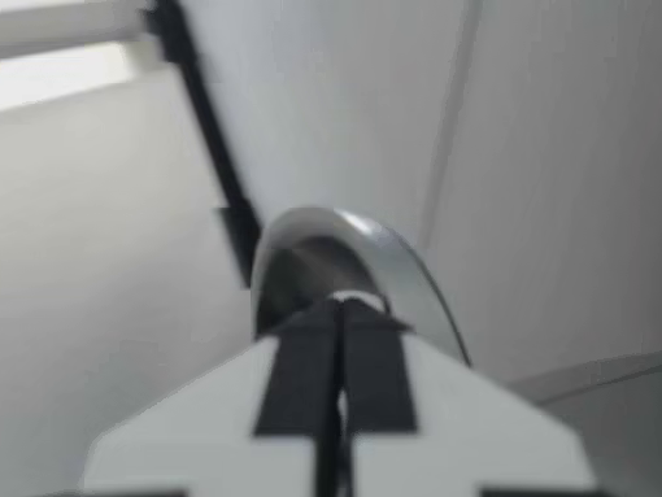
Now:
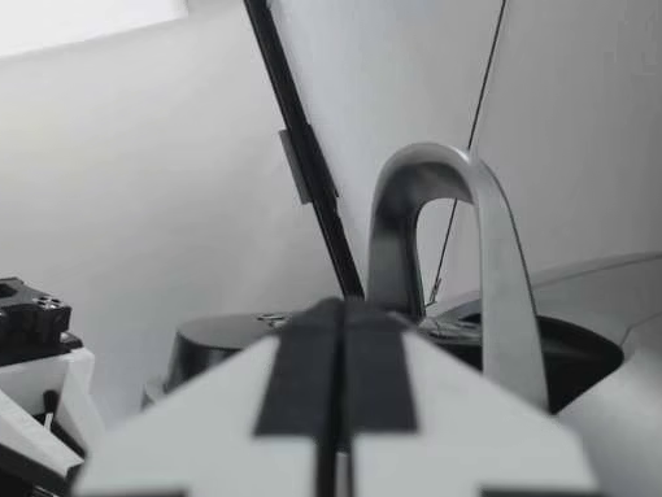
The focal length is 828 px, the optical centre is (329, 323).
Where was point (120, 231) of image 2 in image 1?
[33, 324]
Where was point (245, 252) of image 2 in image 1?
[180, 345]
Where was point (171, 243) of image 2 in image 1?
[94, 336]
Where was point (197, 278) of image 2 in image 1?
[124, 376]
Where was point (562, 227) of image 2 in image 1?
[545, 318]
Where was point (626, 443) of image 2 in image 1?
out of view
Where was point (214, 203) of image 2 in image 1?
[144, 290]
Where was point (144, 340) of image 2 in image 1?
[62, 449]
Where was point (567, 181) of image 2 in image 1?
[550, 260]
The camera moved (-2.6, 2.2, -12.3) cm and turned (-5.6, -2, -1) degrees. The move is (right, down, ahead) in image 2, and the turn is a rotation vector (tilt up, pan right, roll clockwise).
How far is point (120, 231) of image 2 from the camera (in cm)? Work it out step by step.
In image 1: (33, 324)
Lens distortion: small
Without the rotation = (33, 324) rotated by (5.6, 2, 1) degrees = (65, 238)
Shift in x = 65 - 120 = -55 px
Pixels from centre = 65 - 329 = -264 px
Depth = (focal length * move right - pixels from centre * move ahead) / shift = (828 * (-2.6) - (-264) * (-12.3)) / (-55) = (-2152.8 - 3247.2) / (-55) = -5400 / (-55) = 98.2 cm
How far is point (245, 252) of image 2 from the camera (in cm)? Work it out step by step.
In image 1: (180, 345)
Lens distortion: small
Without the rotation = (180, 345) rotated by (5.6, 2, 1) degrees = (210, 262)
Shift in x = 210 - 245 = -35 px
Pixels from centre = 210 - 329 = -119 px
Depth = (focal length * move right - pixels from centre * move ahead) / shift = (828 * (-2.6) - (-119) * (-12.3)) / (-35) = (-2152.8 - 1463.7) / (-35) = -3616.5 / (-35) = 103.3 cm
